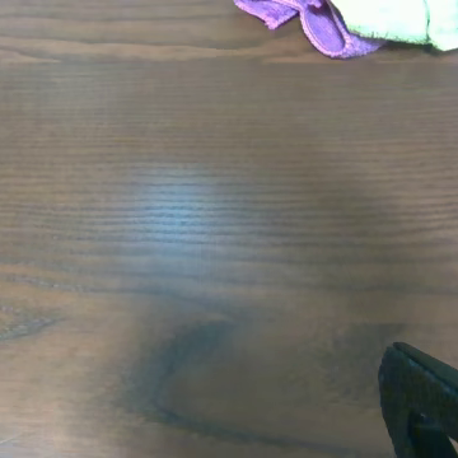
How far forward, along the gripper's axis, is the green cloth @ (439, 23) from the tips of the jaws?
About 22.7 centimetres.
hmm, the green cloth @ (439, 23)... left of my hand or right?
Right.
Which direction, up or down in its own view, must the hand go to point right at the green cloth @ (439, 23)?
Up.
